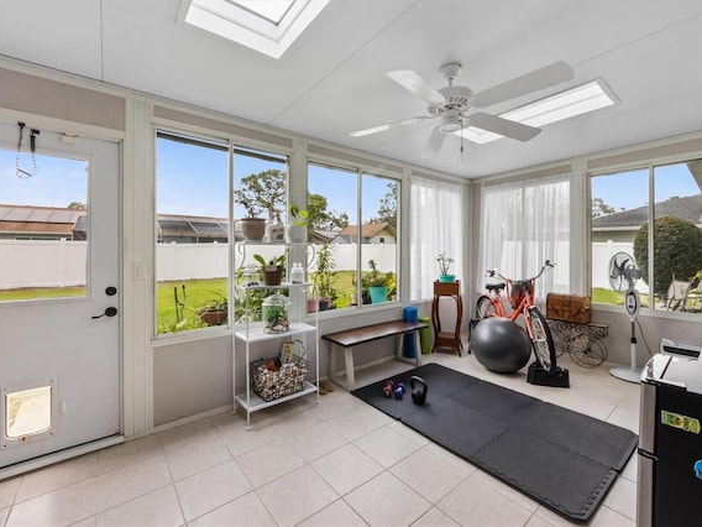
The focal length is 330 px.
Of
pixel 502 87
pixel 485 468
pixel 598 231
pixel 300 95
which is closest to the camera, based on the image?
pixel 502 87

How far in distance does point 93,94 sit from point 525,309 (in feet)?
14.0

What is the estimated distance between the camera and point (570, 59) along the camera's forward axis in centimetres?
201

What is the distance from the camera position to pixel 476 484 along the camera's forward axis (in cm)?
196

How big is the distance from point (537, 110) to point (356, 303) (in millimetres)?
2600

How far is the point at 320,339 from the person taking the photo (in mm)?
3486

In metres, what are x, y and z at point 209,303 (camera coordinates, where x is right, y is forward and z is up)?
(-1.23, 2.86, -0.35)

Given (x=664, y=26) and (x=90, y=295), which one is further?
(x=90, y=295)

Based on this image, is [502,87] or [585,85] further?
[585,85]

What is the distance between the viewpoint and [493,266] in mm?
4816

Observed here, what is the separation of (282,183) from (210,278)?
1144mm

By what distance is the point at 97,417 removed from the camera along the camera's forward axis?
231 centimetres

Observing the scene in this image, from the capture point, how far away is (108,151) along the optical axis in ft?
7.72

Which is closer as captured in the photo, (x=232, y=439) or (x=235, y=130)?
(x=232, y=439)

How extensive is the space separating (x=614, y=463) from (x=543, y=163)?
11.5 ft

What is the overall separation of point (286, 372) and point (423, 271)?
7.91 feet

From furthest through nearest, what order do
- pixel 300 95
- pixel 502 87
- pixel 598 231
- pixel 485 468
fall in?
pixel 598 231 > pixel 300 95 > pixel 485 468 > pixel 502 87

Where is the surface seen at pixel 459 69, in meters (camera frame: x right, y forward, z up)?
(0.68, 2.06, 1.21)

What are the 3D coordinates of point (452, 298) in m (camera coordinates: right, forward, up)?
(1.46, 4.71, -0.50)

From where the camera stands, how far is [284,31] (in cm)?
186

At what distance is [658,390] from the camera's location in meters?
1.18

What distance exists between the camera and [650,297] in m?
3.61

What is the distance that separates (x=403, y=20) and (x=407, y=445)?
8.61 ft
